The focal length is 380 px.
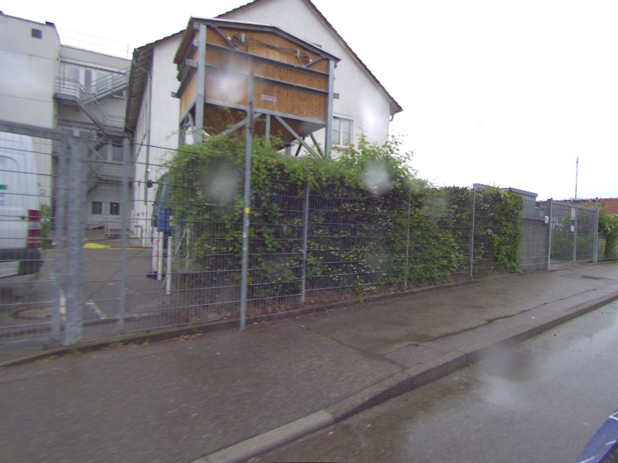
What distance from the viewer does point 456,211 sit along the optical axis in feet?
28.1

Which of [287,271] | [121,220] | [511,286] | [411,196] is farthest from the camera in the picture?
[511,286]

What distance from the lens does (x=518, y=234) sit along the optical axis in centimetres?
1042

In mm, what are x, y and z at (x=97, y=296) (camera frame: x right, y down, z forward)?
(-3489, 1036, 6370)

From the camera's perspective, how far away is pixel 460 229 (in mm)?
8671

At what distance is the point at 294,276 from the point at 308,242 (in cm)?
54

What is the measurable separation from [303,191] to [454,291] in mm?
4014

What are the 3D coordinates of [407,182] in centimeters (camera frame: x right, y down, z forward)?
(180, -87, 698)

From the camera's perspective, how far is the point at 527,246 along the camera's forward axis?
11118 mm

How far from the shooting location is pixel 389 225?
22.9 ft

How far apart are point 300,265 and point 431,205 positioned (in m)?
3.51

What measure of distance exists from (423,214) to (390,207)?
2.85ft

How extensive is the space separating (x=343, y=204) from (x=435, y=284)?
300 centimetres

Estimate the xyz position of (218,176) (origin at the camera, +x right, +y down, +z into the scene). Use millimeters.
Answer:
(-1186, -691, 5047)

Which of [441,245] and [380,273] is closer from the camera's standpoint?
[380,273]

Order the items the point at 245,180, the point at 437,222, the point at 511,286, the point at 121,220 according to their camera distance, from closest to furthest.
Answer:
1. the point at 121,220
2. the point at 245,180
3. the point at 437,222
4. the point at 511,286

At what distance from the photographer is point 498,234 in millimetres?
9457

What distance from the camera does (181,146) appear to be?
4.91 meters

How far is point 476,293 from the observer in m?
7.59

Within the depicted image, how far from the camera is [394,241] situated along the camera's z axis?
7.11 meters

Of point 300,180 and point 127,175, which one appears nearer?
point 127,175

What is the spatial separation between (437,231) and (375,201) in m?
1.95
